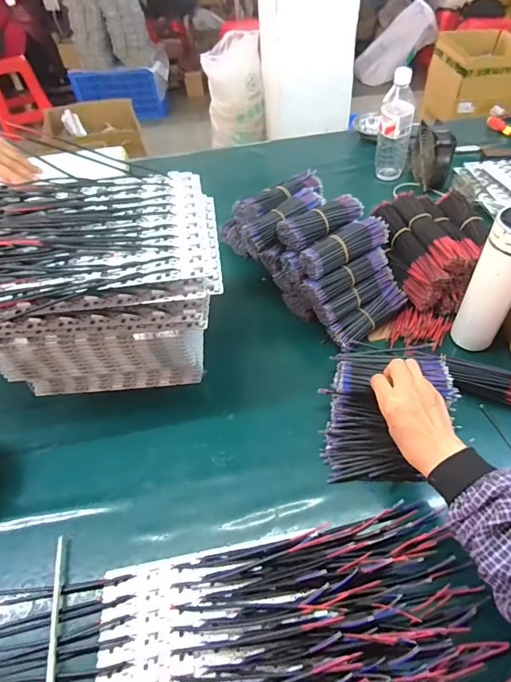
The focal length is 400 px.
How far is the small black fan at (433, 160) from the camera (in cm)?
91.7
